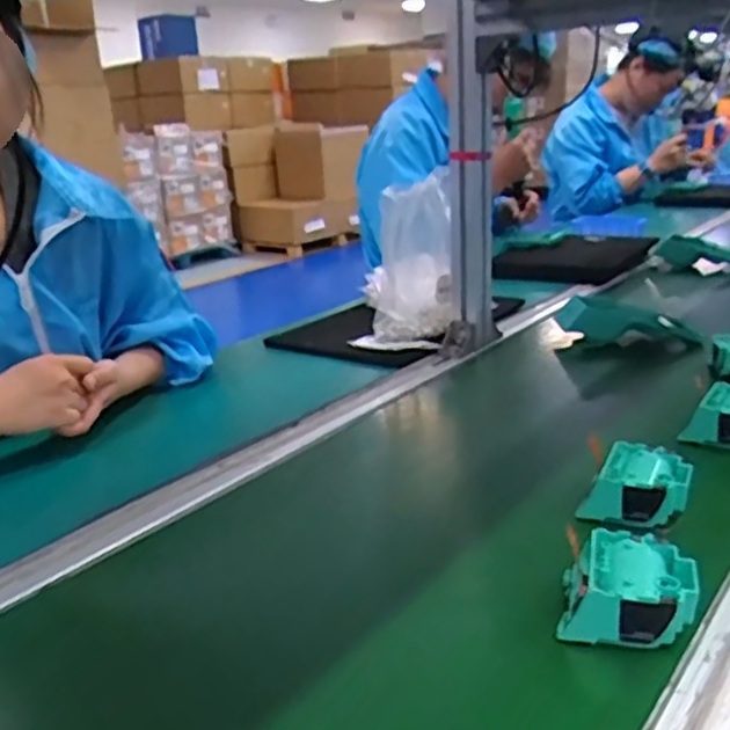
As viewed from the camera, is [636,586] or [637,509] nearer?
[636,586]

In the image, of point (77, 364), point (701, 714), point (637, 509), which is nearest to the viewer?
point (701, 714)

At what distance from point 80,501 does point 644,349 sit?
0.76 metres

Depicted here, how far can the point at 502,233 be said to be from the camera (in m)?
1.64

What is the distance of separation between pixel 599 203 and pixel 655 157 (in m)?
0.22

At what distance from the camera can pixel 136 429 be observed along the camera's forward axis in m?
0.85

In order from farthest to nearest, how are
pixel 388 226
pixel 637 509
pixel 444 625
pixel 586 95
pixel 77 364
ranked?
1. pixel 586 95
2. pixel 388 226
3. pixel 77 364
4. pixel 637 509
5. pixel 444 625

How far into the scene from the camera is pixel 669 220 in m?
2.32

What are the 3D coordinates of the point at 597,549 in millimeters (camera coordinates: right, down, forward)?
(153, 122, 502)

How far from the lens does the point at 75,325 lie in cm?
85.0

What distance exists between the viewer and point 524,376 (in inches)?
42.78

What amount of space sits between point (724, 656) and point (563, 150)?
237.4 centimetres

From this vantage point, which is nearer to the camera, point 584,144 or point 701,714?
point 701,714

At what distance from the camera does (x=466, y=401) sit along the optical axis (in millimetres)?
1070

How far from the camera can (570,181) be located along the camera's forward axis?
2594 mm

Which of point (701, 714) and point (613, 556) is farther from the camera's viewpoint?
point (613, 556)

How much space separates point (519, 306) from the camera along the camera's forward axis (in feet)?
4.12

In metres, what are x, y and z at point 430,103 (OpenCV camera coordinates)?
(0.140, -0.557, 1.619)

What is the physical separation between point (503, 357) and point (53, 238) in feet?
1.99

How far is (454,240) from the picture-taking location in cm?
103.4

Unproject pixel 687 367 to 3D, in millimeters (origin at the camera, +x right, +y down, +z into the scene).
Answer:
(430, 4, 1013)

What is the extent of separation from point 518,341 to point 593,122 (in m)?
1.81

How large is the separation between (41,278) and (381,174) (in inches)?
37.75
